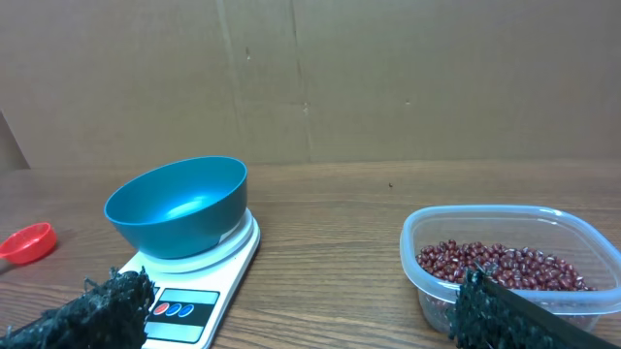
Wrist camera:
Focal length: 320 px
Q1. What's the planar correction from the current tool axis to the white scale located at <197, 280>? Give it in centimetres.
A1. left: 12.1 centimetres, then down: 17.7 centimetres

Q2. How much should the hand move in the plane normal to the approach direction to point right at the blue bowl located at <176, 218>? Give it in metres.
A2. left: 0.131 metres, then down: 0.099 metres

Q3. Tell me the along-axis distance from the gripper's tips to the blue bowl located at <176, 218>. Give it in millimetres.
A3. 191 millimetres

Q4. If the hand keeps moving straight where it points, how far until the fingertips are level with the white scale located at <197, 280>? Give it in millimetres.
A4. 189 millimetres

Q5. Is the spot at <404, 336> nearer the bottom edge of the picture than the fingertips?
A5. yes

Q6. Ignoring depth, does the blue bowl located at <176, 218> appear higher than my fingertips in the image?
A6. yes

